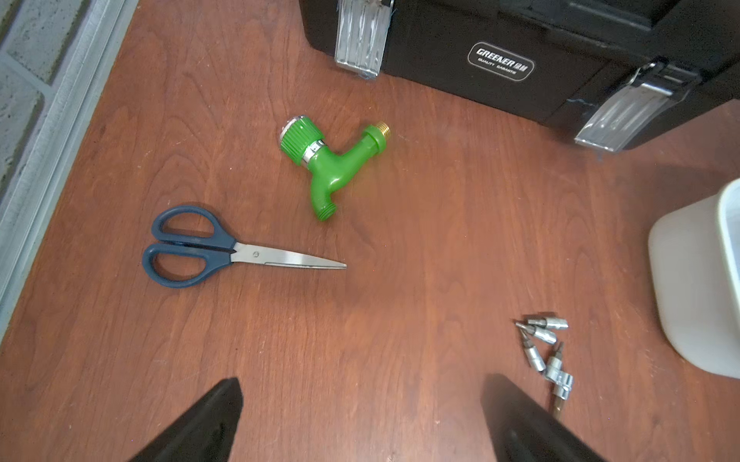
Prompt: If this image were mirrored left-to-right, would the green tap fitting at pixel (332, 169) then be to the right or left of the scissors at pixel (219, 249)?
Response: left

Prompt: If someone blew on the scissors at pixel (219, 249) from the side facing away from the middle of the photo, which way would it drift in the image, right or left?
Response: right

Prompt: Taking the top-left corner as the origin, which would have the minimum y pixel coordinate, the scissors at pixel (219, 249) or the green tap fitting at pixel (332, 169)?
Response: the green tap fitting

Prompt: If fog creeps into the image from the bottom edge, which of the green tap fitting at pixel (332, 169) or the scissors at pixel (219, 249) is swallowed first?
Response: the scissors

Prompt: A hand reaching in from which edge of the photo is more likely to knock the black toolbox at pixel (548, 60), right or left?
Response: right

